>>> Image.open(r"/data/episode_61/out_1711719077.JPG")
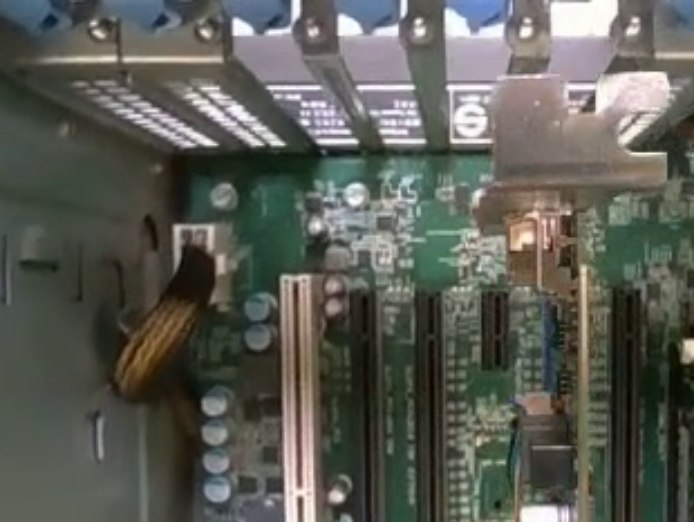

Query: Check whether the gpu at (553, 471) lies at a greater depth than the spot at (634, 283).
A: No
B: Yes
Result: A
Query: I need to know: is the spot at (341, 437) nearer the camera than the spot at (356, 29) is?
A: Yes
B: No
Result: B
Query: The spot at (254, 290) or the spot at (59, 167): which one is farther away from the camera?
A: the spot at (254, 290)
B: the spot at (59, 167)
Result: A
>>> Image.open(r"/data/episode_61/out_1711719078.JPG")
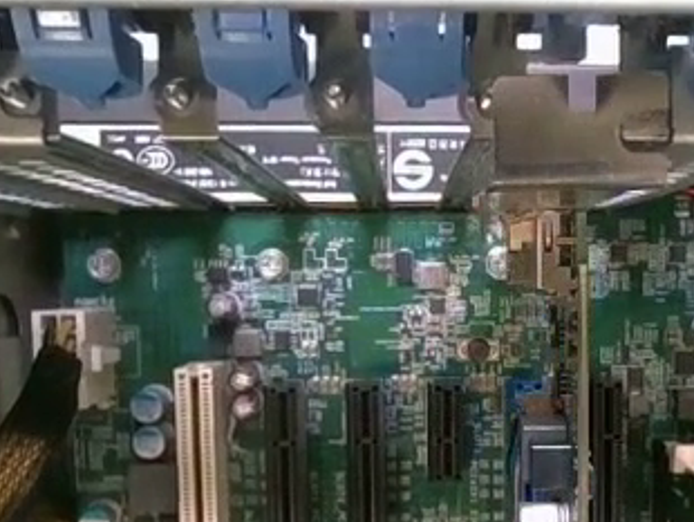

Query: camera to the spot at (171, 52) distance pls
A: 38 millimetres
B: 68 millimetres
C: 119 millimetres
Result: C
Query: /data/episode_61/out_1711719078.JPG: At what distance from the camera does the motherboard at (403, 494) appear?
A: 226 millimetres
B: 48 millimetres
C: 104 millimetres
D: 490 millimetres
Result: A
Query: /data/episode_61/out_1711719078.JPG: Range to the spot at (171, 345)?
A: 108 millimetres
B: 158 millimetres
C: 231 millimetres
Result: C
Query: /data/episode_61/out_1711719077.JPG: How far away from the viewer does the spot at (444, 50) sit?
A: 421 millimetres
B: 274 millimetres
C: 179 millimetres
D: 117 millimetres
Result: C
